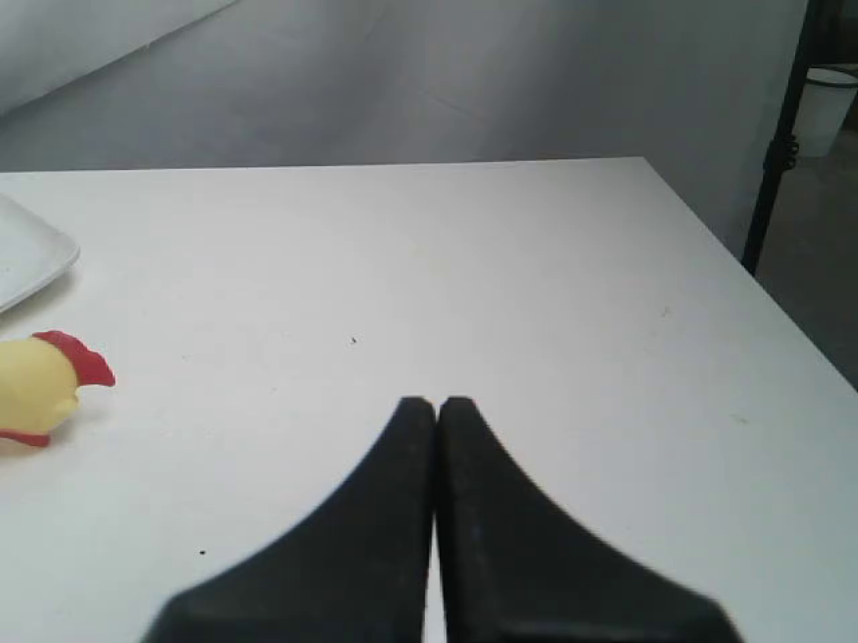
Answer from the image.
The horizontal offset in the image from the tool tip to the chicken located at column 46, row 365 is 184 millimetres left.
The approach-axis offset between the TCP and the chicken located at column 46, row 365 is 192 millimetres.
